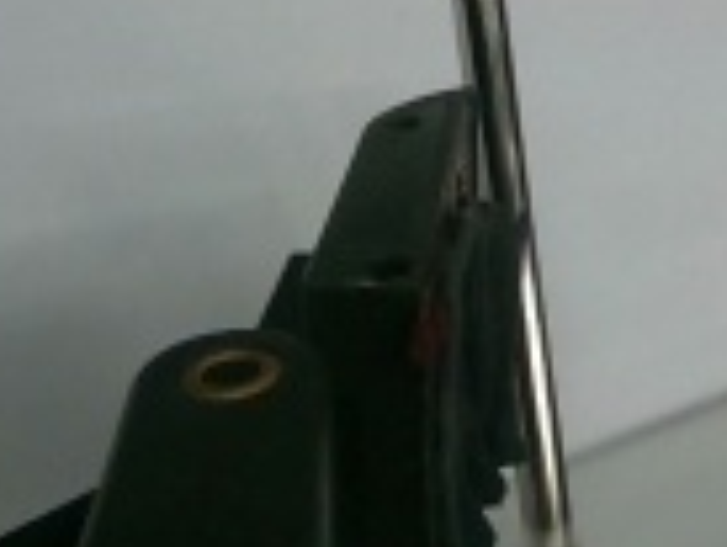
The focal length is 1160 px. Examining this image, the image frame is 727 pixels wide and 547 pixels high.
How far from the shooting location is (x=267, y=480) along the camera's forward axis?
65mm

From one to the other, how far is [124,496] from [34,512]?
7.8cm

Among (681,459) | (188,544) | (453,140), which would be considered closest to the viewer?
(188,544)

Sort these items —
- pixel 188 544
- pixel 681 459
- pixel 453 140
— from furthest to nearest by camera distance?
pixel 681 459 > pixel 453 140 > pixel 188 544

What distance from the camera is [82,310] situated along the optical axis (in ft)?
0.494

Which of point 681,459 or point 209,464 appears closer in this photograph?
point 209,464

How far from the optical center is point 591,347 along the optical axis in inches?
6.85

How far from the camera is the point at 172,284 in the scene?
156 mm

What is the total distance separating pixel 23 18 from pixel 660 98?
11.0 cm

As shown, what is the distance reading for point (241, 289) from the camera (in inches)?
6.27

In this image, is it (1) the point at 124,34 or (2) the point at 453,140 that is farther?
(1) the point at 124,34

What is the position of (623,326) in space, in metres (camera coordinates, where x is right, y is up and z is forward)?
(0.041, -0.008, 0.178)

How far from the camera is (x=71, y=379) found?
0.146 metres

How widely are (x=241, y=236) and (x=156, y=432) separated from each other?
0.095 m

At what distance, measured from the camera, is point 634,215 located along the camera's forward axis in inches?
7.50

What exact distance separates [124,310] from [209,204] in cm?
2.0

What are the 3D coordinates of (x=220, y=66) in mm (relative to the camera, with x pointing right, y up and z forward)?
(-21, 31, 176)

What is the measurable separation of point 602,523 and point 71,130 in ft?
0.295

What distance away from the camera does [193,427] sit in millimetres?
69

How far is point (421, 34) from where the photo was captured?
193 mm

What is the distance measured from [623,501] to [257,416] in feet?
0.345

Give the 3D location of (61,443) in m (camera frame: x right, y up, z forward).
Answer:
(-0.034, -0.019, 0.142)
